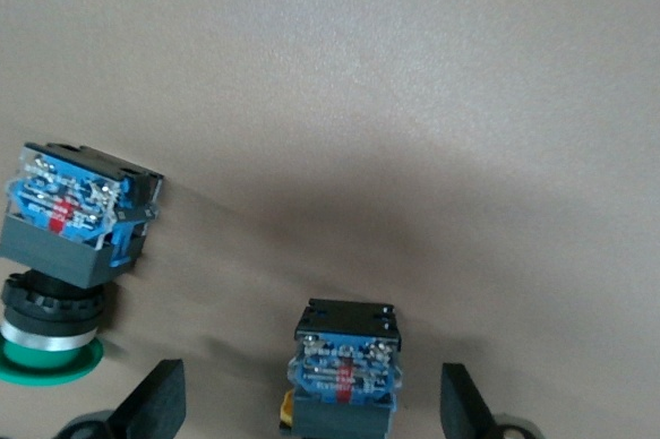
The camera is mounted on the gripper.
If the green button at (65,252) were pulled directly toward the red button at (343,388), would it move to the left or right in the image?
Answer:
Right
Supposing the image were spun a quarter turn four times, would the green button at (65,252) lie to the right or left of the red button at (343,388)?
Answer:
Left
